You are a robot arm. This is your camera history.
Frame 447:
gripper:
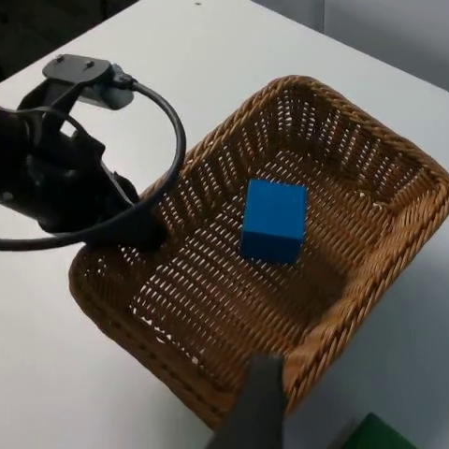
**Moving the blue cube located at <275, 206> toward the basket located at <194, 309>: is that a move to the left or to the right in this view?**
left

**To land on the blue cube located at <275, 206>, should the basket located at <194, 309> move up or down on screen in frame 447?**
up

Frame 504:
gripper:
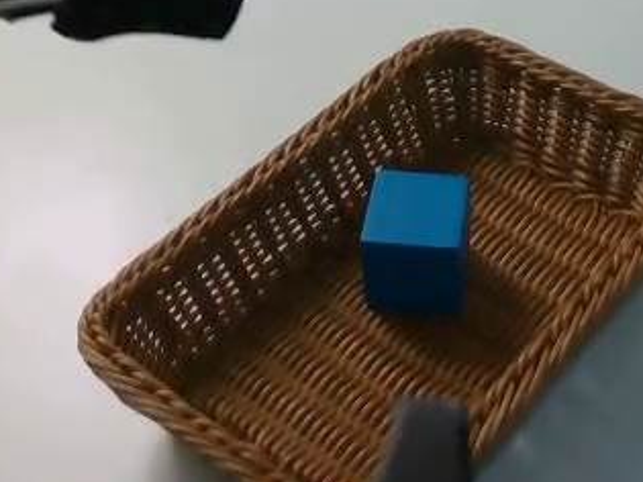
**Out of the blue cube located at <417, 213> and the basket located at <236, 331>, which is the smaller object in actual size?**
blue cube

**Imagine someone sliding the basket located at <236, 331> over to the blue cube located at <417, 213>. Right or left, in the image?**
right

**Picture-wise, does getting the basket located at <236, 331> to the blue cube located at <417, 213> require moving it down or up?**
up

